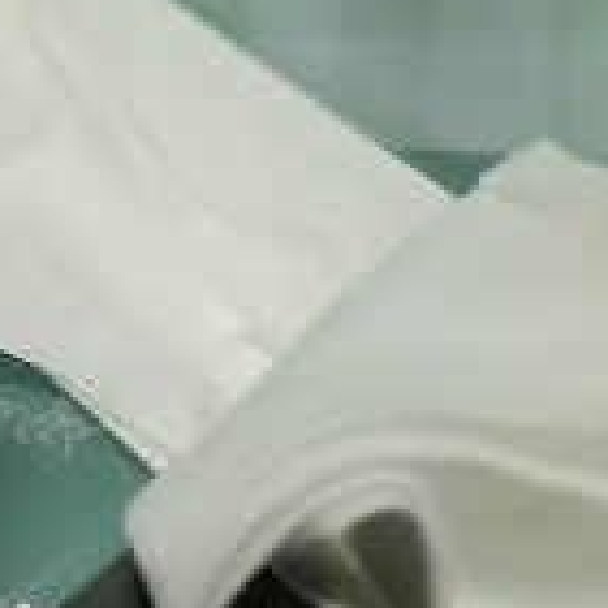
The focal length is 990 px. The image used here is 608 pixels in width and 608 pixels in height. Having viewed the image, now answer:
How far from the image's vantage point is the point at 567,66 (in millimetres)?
355

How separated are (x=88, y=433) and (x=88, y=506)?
0.036 m

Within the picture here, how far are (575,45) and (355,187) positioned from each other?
3.53 inches

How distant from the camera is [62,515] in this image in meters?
0.465

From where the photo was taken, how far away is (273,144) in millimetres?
403

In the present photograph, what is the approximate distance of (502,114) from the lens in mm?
367

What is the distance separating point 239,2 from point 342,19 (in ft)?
0.160

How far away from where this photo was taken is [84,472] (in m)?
0.455

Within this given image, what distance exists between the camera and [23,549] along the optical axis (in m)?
0.480

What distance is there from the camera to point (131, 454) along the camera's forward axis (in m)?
0.437

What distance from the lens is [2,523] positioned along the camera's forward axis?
1.594ft

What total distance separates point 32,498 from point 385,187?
0.233 meters

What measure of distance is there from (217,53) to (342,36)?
54 mm

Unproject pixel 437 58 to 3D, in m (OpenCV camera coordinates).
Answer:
(0.048, -0.089, 0.376)

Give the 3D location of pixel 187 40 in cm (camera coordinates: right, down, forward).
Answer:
(-4.9, -11.0, 41.7)

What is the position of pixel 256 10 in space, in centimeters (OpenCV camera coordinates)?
(-2.0, -11.9, 41.0)

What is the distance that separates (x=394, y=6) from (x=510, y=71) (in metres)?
0.052

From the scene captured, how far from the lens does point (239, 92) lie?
0.409 metres
